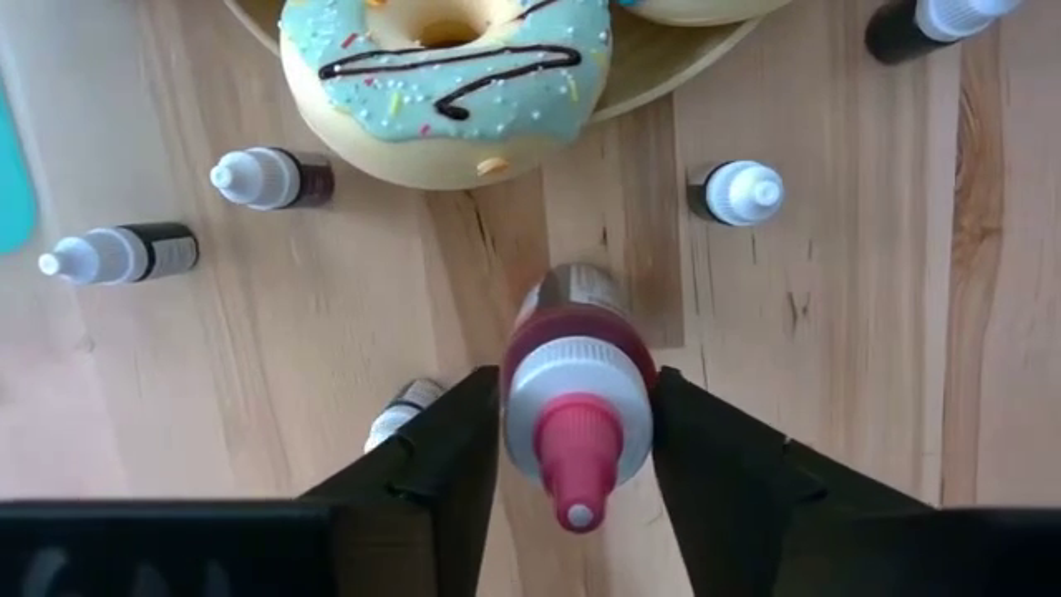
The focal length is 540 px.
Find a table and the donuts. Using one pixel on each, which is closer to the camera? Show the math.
Table: at (829, 332), depth ≈ 18.2 cm
Donuts: at (443, 75), depth ≈ 11.7 cm
Compare the depths: 11.7 < 18.2
Closer to the camera: donuts
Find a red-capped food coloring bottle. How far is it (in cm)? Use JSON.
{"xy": [571, 390], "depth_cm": 8.8}
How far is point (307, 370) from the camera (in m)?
0.20
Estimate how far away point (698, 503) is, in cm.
8.2
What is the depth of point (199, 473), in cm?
20.6
